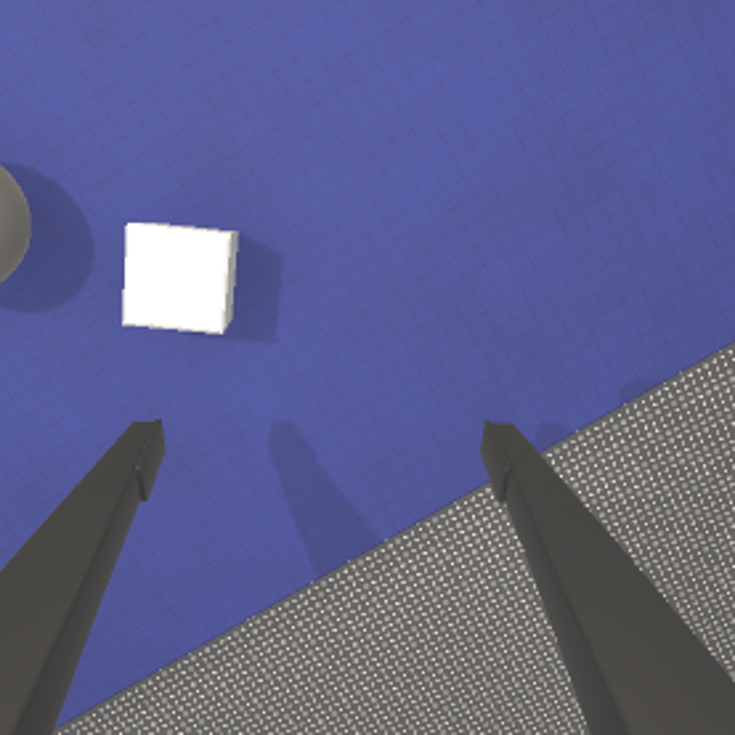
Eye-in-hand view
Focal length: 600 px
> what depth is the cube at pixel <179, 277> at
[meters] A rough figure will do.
0.21 m
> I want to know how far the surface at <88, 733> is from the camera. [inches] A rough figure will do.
41 in
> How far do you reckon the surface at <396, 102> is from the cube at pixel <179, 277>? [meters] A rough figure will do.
0.11 m
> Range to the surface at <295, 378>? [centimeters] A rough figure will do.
26 cm
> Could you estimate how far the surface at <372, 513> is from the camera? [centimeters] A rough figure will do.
28 cm
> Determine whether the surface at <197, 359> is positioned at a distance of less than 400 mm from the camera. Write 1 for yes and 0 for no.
1
